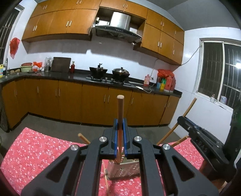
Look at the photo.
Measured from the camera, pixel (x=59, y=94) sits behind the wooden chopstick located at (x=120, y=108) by 1.05 metres.
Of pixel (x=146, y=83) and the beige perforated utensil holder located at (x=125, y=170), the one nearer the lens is the beige perforated utensil holder located at (x=125, y=170).
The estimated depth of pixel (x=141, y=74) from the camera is 1.94 metres.
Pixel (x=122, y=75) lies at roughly 1.50 metres from the camera.
